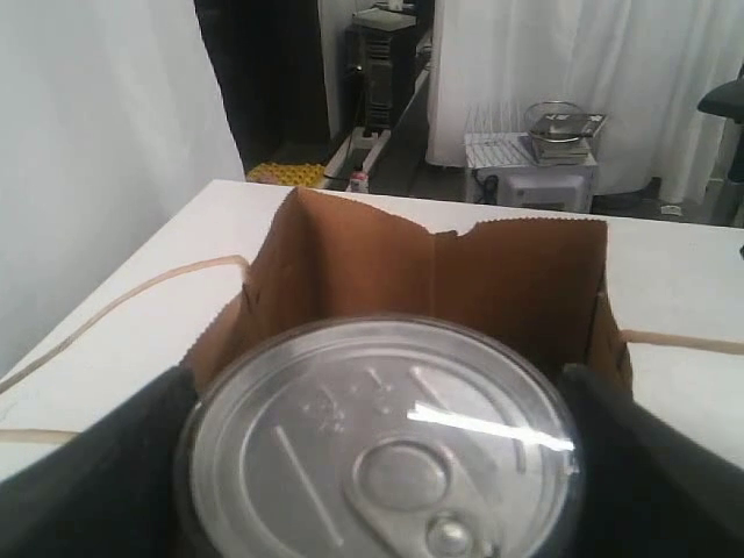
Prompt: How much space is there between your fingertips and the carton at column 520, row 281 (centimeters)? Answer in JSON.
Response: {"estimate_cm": 13.7}

